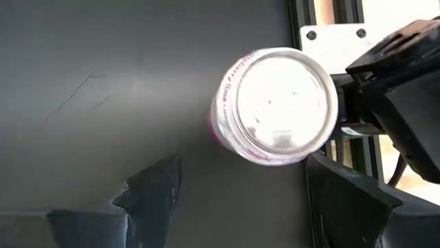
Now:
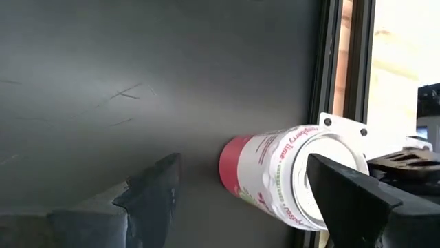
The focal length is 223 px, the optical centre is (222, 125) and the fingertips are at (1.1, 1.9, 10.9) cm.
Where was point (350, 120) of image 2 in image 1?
[342, 24]
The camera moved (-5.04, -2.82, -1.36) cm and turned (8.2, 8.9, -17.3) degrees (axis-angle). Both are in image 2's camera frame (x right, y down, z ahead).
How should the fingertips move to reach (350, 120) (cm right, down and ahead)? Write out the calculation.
Same point in image 1: (342, 24)
Lens distortion: small
Without the rotation = (342, 24) rotated by (-8.2, -8.9, 17.3) degrees = (314, 96)
Shift in x = 314 - 350 = -36 px
Pixels from centre = 314 - 222 = 92 px
Depth = (focal length * move right - pixels from centre * move ahead) / shift = (223 * (-5.04) - 92 * (-1.36)) / (-36) = (-1123.92 - (-125.12)) / (-36) = -998.8 / (-36) = 27.7 cm
Right of the camera ≈ 16.2 cm
Down from the camera ≈ -0.6 cm
Offset = (right, down, depth) - fingertips = (16.2, -0.6, 27.7) - (1.1, 1.9, 10.9) = (15.1, -2.5, 16.8) cm
Would closing now pinch that exact spot? no
